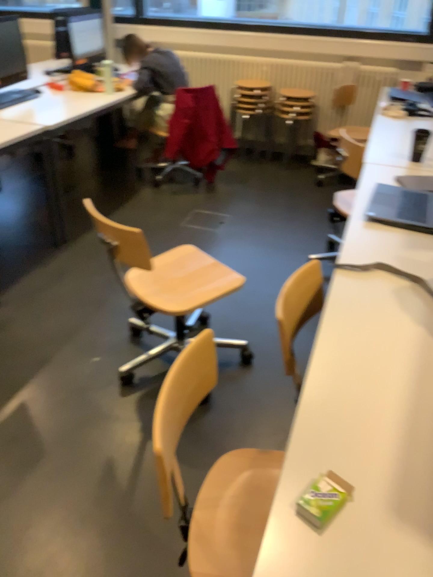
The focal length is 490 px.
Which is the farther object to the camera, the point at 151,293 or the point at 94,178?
the point at 94,178

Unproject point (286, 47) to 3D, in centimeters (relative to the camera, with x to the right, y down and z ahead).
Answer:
(64, -212, 438)

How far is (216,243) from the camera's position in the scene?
3158 mm

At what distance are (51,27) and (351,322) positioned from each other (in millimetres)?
3956

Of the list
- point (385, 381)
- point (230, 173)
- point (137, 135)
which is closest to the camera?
point (385, 381)

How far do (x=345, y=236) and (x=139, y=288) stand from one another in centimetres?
80

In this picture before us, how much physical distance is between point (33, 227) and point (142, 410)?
74.6 inches

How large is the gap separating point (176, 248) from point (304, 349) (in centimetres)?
77

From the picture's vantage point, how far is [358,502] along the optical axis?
2.54 feet

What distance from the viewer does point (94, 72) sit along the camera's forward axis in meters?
3.60

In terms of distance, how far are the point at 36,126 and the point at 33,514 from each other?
205cm

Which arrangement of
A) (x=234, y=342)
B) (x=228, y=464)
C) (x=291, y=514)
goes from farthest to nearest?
1. (x=234, y=342)
2. (x=228, y=464)
3. (x=291, y=514)

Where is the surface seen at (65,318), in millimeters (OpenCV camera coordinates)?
(-746, 177, 2410)

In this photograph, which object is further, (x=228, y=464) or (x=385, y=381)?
(x=228, y=464)

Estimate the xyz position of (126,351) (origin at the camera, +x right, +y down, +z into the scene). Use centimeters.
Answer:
(-40, 31, 219)

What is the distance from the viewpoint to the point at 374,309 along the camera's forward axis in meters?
1.27

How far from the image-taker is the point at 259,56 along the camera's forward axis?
14.6 feet

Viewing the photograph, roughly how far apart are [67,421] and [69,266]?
48.7 inches

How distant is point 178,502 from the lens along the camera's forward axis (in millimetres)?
1343

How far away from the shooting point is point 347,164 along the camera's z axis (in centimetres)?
255

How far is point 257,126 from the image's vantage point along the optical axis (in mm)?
4738

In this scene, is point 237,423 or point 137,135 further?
point 137,135

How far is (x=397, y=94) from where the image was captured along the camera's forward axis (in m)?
3.56
